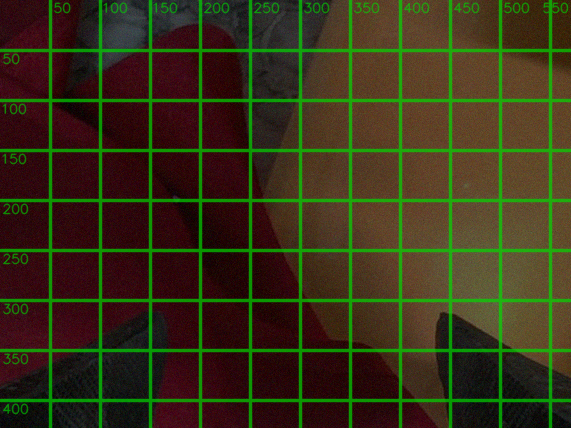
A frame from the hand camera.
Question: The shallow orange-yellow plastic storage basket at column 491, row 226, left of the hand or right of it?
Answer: right

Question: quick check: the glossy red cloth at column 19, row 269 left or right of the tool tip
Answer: left

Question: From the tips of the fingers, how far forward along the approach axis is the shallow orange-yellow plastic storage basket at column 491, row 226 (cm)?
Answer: 8.6

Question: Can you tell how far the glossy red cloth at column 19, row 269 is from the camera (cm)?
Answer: 19.9

